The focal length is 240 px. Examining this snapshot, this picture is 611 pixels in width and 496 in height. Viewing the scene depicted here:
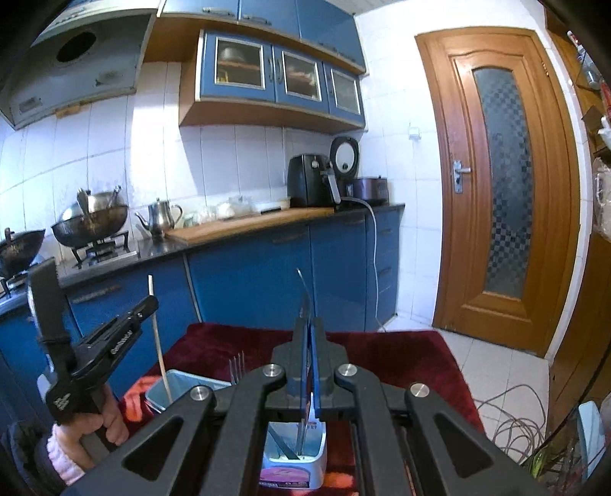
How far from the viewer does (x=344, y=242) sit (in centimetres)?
104.2

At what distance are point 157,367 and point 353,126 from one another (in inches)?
62.19

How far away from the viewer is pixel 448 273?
121.1 centimetres

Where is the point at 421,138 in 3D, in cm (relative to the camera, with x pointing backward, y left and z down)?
(-111.4, -67.6, -74.5)

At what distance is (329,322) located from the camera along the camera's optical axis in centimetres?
107.7

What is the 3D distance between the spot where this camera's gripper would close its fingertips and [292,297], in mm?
762

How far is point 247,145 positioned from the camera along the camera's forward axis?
1.16 meters

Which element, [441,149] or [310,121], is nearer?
[441,149]

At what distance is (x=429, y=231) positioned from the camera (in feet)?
4.14

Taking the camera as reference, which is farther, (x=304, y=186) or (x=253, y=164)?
(x=253, y=164)

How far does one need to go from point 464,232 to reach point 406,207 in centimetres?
40.7

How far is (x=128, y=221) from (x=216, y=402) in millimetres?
1106

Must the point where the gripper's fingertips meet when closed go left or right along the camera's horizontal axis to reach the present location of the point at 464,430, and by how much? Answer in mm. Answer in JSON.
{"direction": "right", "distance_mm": 45}

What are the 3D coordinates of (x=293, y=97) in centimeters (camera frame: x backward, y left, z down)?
(-92.8, 6.4, -81.2)

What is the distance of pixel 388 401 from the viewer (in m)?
0.07

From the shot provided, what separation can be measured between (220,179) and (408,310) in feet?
4.73

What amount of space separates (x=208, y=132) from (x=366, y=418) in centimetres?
129.5

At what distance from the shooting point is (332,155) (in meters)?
1.31

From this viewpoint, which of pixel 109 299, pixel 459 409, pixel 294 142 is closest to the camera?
pixel 459 409

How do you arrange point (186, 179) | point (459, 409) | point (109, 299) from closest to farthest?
point (459, 409), point (109, 299), point (186, 179)

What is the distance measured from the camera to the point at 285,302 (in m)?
0.87

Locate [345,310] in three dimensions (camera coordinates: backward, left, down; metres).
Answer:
(-1.145, -0.195, 0.228)

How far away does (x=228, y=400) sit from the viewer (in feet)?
0.22

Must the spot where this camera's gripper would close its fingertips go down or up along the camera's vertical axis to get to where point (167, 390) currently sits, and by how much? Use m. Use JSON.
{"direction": "down", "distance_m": 0.116}

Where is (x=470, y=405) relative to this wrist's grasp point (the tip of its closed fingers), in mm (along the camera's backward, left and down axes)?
(-102, -239, 170)

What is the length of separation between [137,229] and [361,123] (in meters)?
1.44
